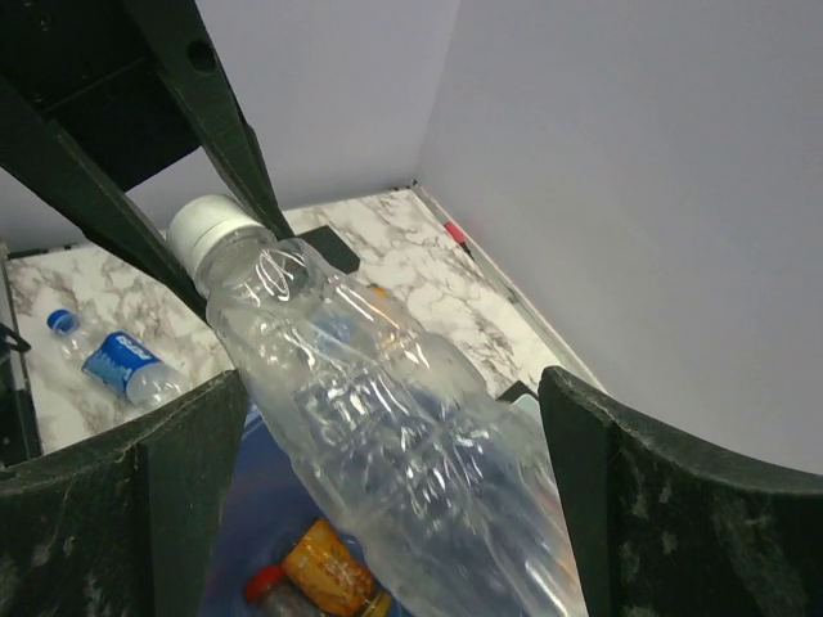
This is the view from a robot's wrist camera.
toward the cap at <207, 219>, the camera-relative depth direction for the orange label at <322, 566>: closer
The correct sideways move for the gripper to avoid the orange label is to the right.
Keeping the gripper fixed, to line up with it the cap at <207, 219> would have to be pushed in this view to the right.
